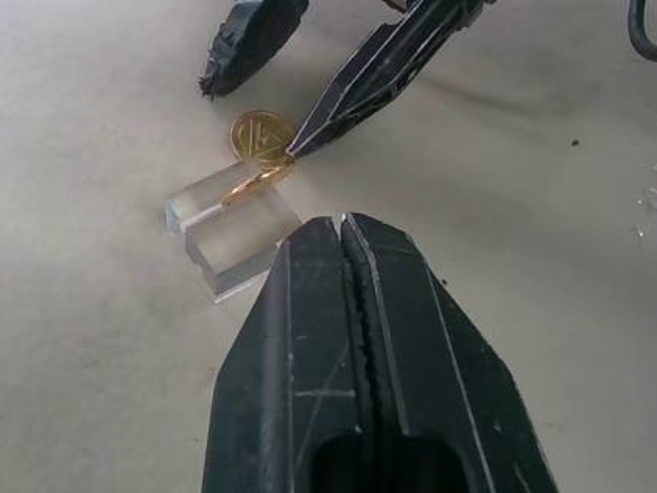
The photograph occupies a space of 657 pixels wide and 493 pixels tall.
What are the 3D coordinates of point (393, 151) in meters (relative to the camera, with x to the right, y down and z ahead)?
(0.022, -0.032, 0.208)

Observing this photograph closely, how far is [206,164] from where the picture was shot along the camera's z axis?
0.638 feet

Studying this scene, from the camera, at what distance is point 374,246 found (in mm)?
81

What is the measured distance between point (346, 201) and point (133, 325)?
75mm

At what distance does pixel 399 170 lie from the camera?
8.02 inches

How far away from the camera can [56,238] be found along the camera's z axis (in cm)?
17.2

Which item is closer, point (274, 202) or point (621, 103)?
point (274, 202)

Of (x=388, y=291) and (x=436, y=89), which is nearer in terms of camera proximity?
(x=388, y=291)

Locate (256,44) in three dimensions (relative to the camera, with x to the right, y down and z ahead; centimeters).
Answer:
(-2.5, -6.9, 20.3)

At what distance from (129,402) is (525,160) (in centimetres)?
14.8

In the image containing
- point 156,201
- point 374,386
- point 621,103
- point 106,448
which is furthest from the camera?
point 621,103

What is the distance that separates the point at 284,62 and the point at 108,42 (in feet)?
0.213

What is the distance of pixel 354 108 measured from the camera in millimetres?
190

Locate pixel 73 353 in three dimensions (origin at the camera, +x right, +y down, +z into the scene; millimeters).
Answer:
(-67, 28, 158)

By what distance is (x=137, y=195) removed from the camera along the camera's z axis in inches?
7.26

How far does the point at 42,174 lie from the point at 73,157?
0.011 metres

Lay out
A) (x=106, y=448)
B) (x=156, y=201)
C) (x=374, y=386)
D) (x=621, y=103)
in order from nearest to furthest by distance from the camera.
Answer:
(x=374, y=386)
(x=106, y=448)
(x=156, y=201)
(x=621, y=103)

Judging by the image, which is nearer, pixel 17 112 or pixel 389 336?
pixel 389 336

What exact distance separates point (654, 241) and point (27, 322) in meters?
0.191

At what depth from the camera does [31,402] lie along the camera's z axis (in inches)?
5.92

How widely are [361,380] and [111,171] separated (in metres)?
0.146

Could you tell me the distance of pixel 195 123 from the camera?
0.202m

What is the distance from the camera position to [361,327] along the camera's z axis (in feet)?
0.232
